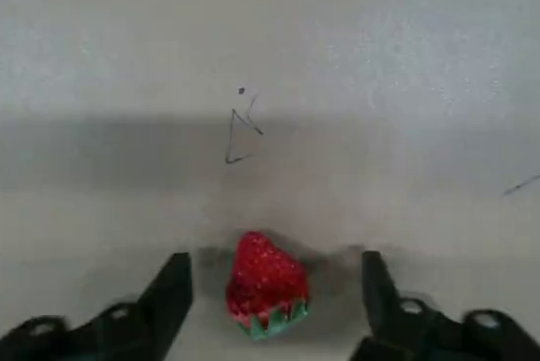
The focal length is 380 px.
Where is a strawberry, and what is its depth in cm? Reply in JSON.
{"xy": [267, 293], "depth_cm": 13.7}
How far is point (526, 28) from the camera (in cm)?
15.5
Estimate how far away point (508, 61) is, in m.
0.156
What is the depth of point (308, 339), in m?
0.162
